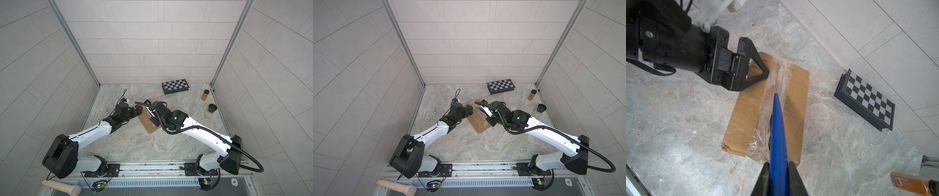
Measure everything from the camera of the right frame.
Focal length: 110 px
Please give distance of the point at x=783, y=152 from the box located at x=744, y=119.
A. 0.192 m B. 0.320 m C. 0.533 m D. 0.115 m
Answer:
D.
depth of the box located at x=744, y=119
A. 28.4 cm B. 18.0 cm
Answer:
B.
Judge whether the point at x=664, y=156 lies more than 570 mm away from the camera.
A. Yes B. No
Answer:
B.
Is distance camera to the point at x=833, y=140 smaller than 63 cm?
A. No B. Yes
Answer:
B.
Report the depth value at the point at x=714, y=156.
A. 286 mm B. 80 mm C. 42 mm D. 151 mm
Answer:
A.
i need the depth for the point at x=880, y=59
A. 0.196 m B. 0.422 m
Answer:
B.
